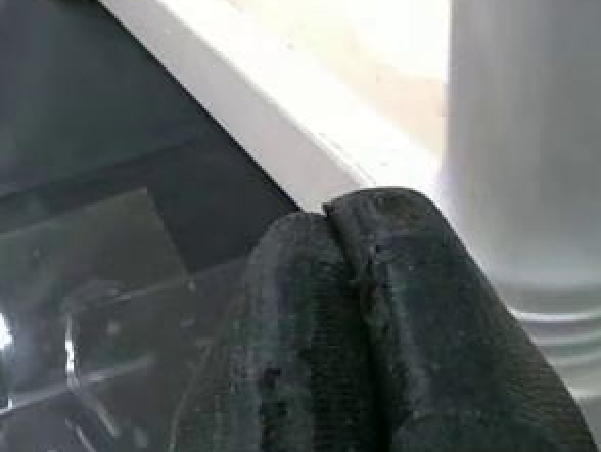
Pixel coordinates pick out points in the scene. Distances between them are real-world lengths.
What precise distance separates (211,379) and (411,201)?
30 mm

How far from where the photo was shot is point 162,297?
0.236 m

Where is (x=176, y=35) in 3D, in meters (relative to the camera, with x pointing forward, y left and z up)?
(0.300, 0.046, 0.070)

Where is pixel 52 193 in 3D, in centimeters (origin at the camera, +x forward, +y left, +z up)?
(27.8, 8.4, 1.1)

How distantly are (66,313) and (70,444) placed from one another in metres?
0.044

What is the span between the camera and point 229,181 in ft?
0.910

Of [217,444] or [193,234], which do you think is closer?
[217,444]

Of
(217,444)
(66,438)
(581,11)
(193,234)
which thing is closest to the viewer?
(217,444)

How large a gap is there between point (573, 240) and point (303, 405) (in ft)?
0.308

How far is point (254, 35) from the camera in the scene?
0.323m

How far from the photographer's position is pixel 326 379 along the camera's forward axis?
0.065m

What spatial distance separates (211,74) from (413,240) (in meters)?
0.219

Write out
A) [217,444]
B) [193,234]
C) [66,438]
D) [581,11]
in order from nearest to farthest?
[217,444] < [581,11] < [66,438] < [193,234]

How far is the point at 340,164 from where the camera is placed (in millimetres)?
222

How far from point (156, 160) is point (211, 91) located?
31 millimetres

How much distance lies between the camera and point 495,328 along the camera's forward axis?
0.069 meters

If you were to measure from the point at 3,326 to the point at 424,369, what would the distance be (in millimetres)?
192

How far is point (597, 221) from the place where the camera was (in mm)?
142

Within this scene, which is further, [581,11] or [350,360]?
[581,11]

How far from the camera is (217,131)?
300 mm

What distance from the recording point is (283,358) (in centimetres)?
6.6

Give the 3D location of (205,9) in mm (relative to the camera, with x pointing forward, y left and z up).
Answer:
(344, 40, 92)

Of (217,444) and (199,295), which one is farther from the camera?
(199,295)
